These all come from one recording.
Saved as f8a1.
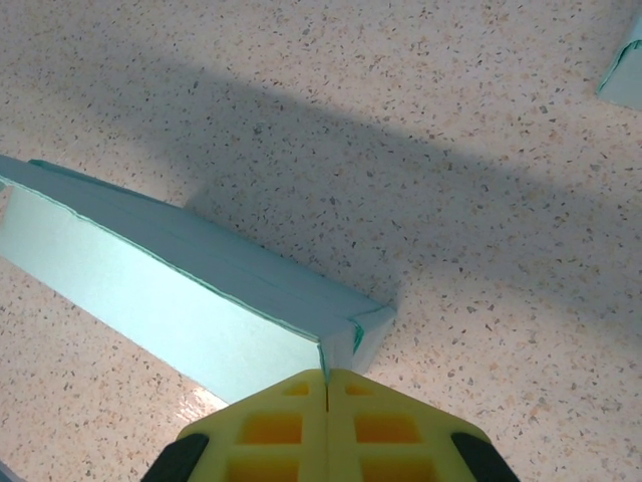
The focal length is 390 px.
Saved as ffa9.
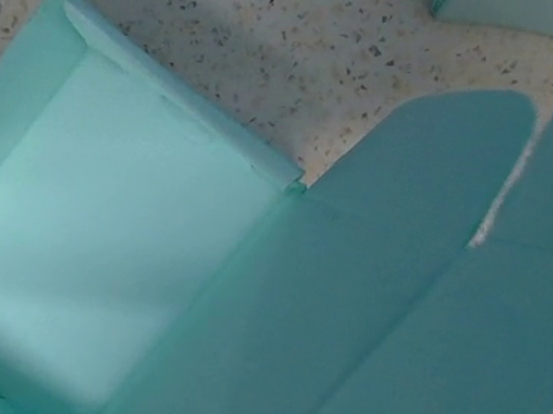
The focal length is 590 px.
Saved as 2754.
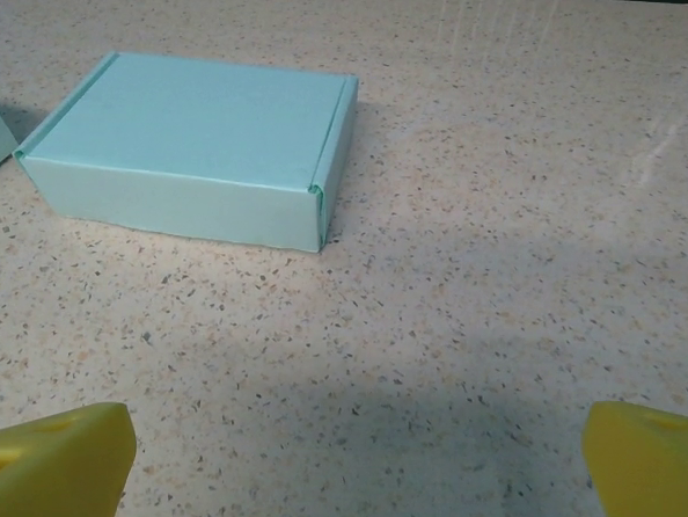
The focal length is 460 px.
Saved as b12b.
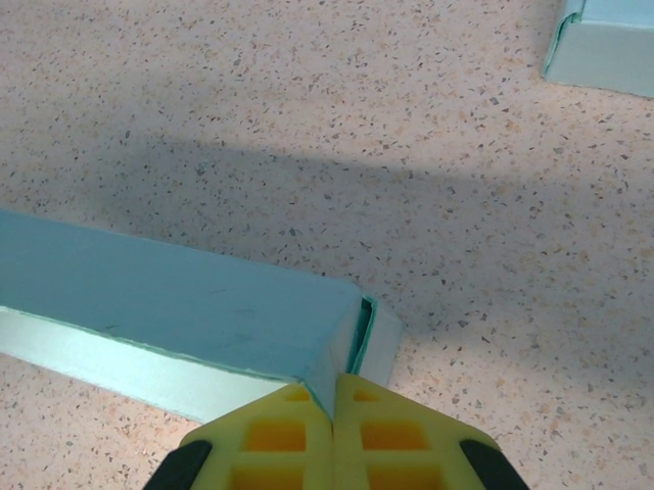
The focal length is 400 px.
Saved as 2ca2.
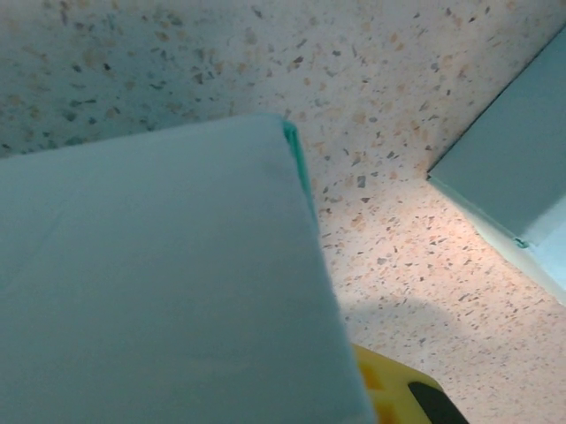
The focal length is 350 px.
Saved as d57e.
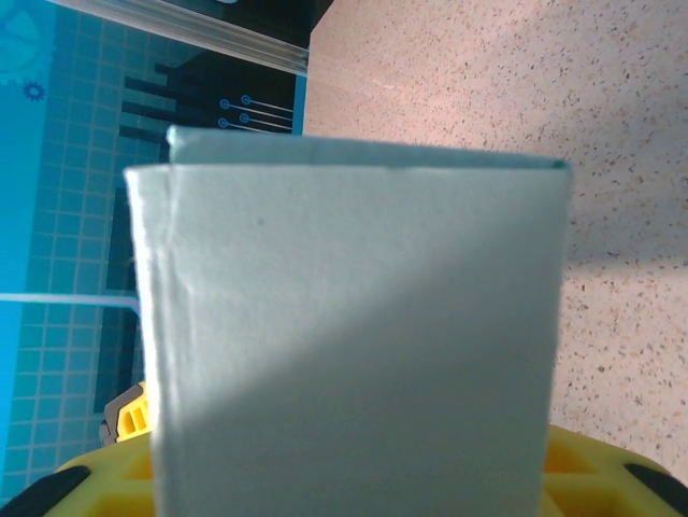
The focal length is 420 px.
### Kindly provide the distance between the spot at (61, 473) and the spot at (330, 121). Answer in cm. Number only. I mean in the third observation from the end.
24.8

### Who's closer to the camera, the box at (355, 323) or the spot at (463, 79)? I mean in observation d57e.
box at (355, 323)

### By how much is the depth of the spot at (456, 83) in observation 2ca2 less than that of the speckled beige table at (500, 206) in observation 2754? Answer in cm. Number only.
15.3

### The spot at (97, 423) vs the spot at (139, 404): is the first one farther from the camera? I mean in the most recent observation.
Yes.

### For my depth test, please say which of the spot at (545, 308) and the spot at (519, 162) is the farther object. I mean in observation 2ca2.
spot at (545, 308)

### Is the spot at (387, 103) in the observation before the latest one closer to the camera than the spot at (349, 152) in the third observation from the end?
Yes.

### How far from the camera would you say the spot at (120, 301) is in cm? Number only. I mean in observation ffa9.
23.0

